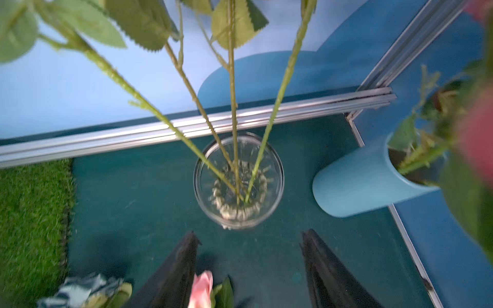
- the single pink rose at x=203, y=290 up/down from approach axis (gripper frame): down 25.0 centimetres
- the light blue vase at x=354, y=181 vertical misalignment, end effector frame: down 7.5 centimetres
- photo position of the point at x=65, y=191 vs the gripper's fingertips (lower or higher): higher
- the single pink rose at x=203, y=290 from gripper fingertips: 28.0 centimetres
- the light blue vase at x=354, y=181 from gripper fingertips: 23.5 centimetres
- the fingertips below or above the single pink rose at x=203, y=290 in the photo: above
